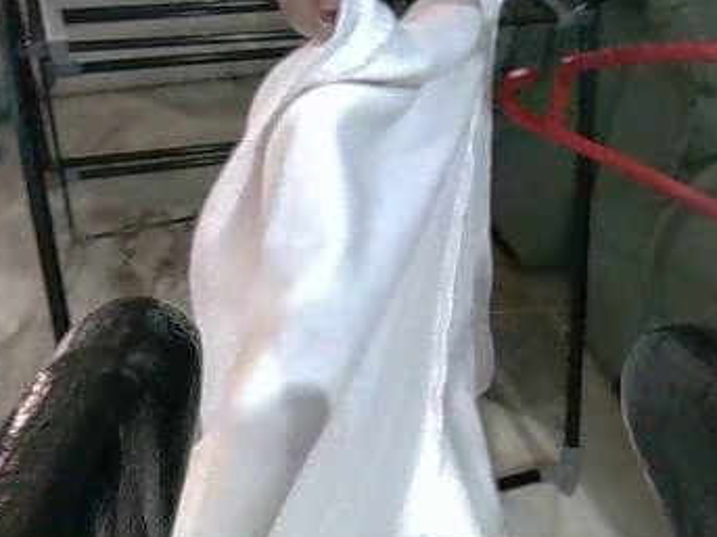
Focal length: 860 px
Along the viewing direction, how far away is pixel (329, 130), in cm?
By my estimate, pixel (329, 130) is 22.5 cm from the camera.
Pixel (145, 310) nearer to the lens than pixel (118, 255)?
yes
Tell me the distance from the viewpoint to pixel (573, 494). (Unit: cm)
The distance from the camera to pixel (573, 494) is 100.5 cm.
